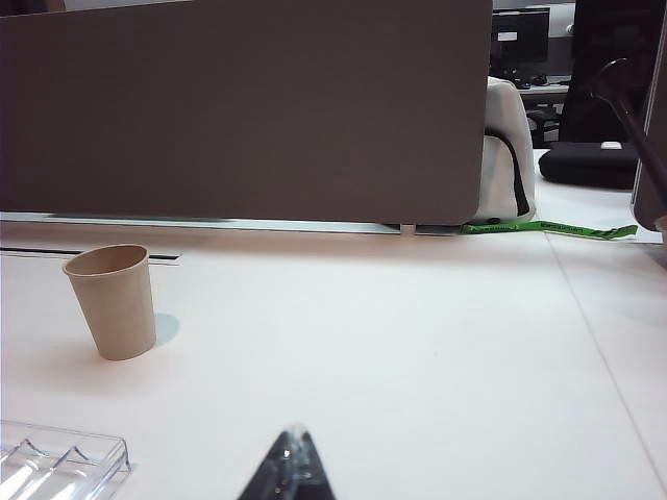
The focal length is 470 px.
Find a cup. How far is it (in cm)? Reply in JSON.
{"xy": [109, 278], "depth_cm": 40.7}
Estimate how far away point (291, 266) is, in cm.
63.4
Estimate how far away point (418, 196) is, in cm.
68.7
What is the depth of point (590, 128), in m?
2.66
